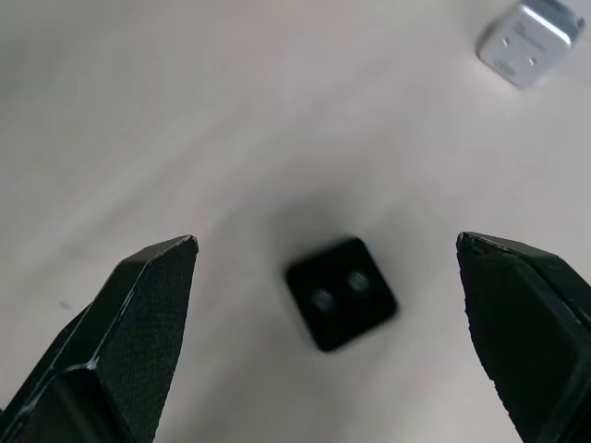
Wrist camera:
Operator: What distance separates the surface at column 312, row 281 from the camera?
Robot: 6.7 inches.
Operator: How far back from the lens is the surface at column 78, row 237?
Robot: 6.6 inches.
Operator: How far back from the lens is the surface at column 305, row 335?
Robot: 6.3 inches.
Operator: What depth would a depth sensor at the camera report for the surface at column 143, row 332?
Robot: 2.7 inches.
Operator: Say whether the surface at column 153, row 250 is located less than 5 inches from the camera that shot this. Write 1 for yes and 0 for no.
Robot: 1
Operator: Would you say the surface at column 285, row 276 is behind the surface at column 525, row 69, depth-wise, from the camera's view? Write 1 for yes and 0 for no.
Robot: 0
